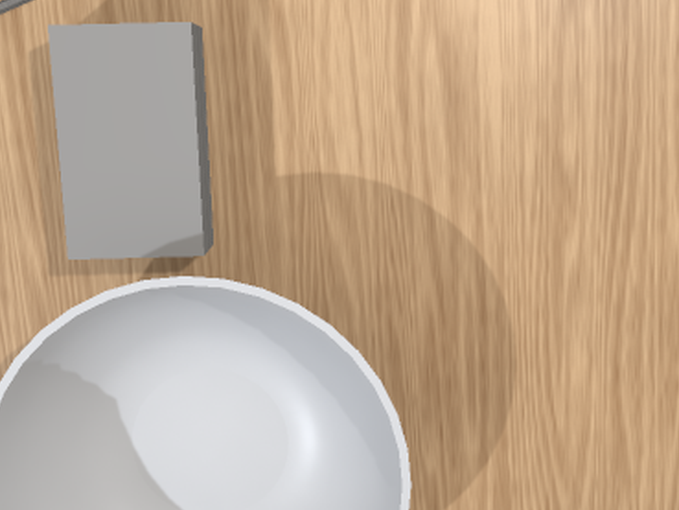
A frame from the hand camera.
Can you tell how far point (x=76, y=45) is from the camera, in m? Looks like 0.32 m.
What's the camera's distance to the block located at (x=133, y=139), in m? That's 0.32 m.
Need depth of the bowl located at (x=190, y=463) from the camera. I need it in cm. I'd estimate 37 cm.
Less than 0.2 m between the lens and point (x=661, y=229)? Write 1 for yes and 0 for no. 0
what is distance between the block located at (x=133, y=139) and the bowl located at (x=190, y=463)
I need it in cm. Just about 13 cm.
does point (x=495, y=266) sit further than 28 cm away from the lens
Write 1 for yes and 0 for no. 1
